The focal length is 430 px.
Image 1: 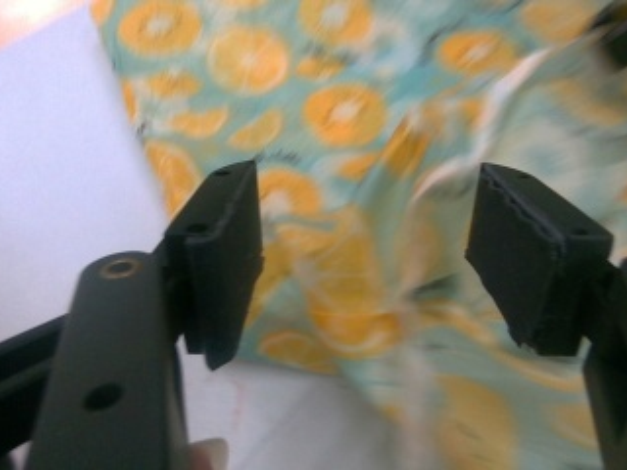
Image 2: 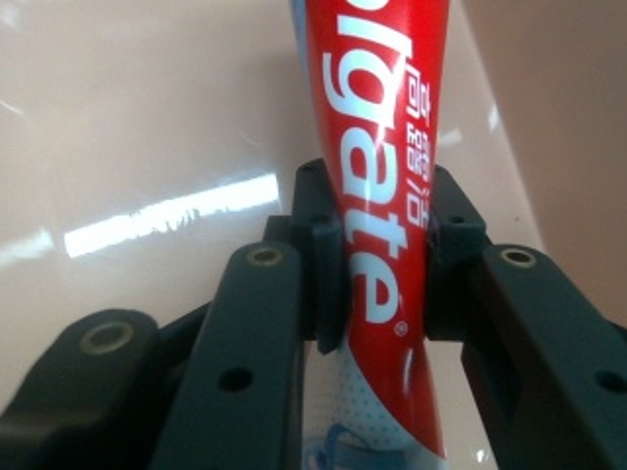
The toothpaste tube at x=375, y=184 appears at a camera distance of 8.4 centimetres.
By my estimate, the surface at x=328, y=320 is 8.9 centimetres from the camera.
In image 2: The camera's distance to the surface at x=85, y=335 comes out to 6.5 centimetres.
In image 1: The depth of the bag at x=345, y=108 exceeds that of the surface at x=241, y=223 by 13.4 centimetres.
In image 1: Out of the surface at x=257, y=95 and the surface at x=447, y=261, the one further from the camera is the surface at x=257, y=95.
